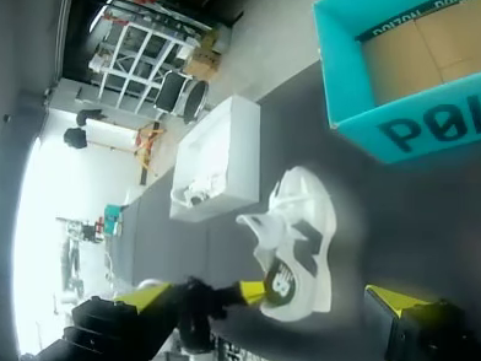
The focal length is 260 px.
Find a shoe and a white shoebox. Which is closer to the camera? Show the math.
Shoe: pixel (296, 230), depth: about 42.3 cm
White shoebox: pixel (205, 150), depth: about 90.9 cm
Comparison: 42.3 < 90.9
Closer: shoe
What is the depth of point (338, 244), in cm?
45.1
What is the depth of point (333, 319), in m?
0.425
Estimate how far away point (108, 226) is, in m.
2.591
